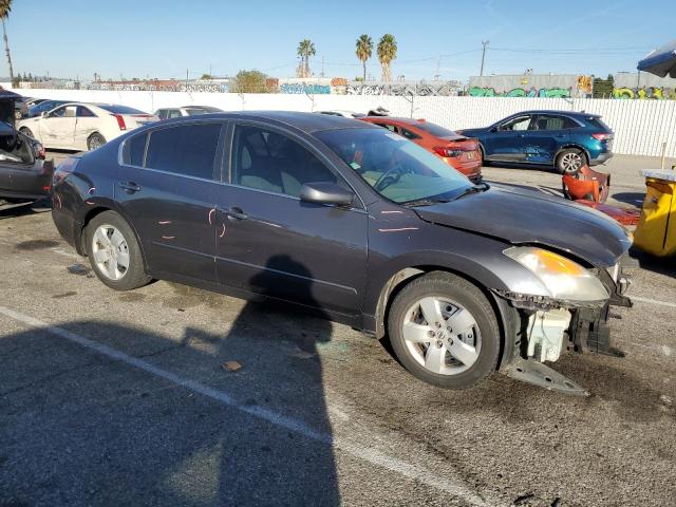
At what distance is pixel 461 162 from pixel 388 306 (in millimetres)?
7513

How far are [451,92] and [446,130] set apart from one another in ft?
103

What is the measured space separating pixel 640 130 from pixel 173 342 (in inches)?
884

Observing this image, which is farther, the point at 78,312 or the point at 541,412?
the point at 78,312

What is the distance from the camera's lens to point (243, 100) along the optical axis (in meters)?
31.3

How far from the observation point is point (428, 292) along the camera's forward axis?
11.1 ft

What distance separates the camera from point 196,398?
3289mm

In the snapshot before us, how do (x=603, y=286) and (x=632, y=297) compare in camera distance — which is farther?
(x=632, y=297)

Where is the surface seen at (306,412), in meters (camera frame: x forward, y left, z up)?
(3.18, 0.18, -0.92)

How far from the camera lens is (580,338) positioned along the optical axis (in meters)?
3.46

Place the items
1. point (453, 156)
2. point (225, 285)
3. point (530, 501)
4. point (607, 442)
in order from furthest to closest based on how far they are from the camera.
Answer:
1. point (453, 156)
2. point (225, 285)
3. point (607, 442)
4. point (530, 501)

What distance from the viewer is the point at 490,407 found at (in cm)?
329

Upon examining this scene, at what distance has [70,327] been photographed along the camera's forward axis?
14.0ft

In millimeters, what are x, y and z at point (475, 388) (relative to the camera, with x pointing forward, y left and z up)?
(3502, -884, -864)

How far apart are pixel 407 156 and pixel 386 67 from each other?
73.3 meters

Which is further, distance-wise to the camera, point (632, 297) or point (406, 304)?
point (632, 297)

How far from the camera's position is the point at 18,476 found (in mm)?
2568

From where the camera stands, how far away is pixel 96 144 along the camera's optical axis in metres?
14.9

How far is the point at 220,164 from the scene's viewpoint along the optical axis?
4.27 m

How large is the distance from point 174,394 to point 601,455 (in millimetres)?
2430

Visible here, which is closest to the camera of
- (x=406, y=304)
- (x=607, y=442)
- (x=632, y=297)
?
(x=607, y=442)

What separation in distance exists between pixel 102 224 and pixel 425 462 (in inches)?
144

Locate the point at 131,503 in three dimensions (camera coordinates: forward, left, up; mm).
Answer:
(2424, 917, -1109)
